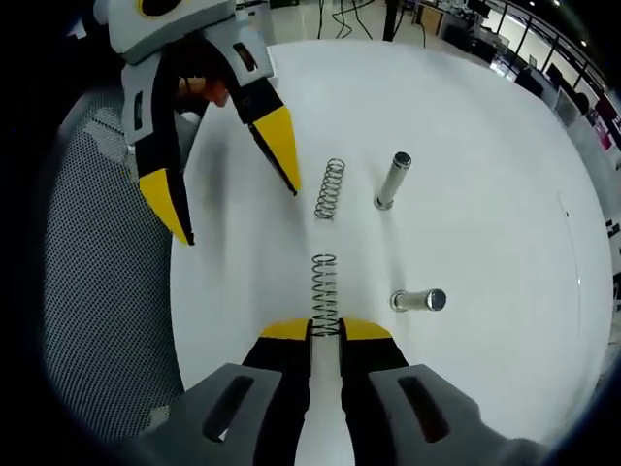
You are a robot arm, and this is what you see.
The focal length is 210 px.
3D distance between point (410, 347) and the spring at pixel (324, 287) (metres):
0.084
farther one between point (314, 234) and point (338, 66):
point (338, 66)
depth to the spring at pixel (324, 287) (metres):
0.149
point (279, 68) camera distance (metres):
0.271
